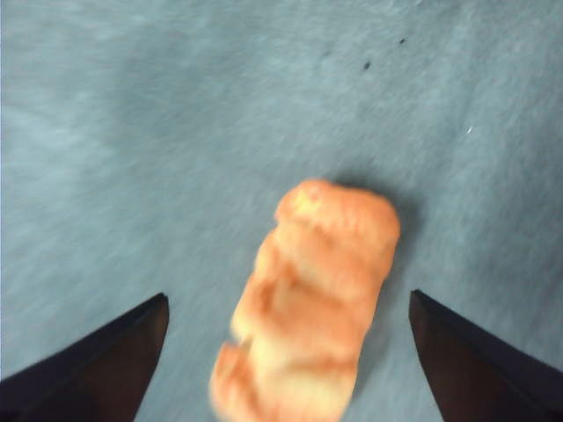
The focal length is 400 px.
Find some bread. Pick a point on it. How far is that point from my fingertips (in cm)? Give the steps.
Where the fingertips would meet: pixel (291, 304), depth: about 12.3 cm
Bread: pixel (307, 294), depth: about 16.0 cm
Ahead = object depth - fingertip depth = 16.0 - 12.3 = 3.7 cm
Right of the fingertips: about 0.7 cm
Down from the fingertips: about 0.5 cm
Distance = sqrt(ahead^2 + right^2 + down^2) = sqrt(3.7^2 + 0.7^2 + 0.5^2) = 3.8 cm
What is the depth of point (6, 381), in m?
0.075
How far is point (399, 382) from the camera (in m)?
0.179
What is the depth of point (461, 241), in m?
0.185
